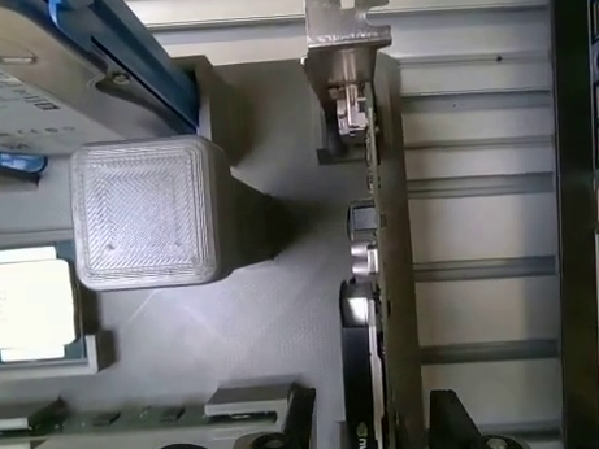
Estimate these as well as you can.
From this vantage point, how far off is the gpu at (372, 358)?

roughly 15.8 centimeters

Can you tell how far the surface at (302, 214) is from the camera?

roughly 23.4 centimeters

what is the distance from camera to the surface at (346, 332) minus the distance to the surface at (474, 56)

roughly -7.6 centimeters

